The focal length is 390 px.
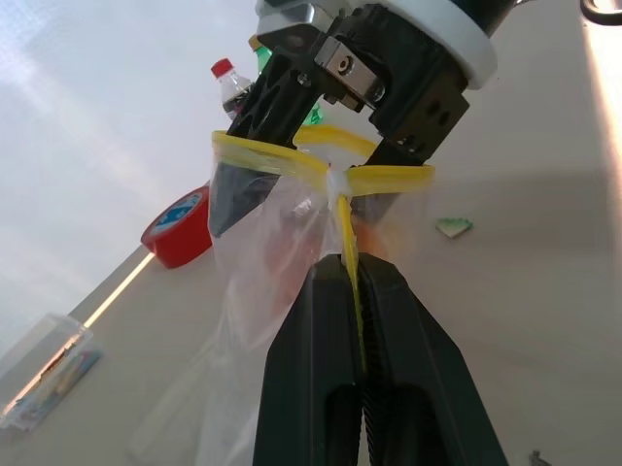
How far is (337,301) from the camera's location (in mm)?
72

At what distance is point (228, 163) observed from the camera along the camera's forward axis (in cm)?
15.7

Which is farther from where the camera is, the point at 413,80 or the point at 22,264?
the point at 22,264

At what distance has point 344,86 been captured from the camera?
0.466 feet

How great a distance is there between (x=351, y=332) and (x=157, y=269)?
20.27 inches

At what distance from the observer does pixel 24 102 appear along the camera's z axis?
662 millimetres

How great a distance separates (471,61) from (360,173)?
5.4 centimetres

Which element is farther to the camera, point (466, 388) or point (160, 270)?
point (160, 270)

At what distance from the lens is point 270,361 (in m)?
0.07

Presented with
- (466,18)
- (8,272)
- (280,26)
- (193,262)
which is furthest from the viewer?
(8,272)

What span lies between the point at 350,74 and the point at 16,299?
79.6 cm

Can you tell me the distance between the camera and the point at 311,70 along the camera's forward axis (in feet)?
0.47

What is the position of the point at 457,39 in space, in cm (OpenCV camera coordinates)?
(4.5, -6.1, 12.0)

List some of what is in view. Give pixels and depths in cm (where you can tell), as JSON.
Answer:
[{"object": "clear plastic bag", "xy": [277, 244]}, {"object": "green scrap", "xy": [454, 226], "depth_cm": 24.9}]

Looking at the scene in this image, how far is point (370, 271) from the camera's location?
0.08m

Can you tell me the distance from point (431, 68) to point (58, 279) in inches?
31.99

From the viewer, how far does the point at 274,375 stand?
0.06 m

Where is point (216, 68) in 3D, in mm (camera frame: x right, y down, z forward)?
(-137, -234, 540)
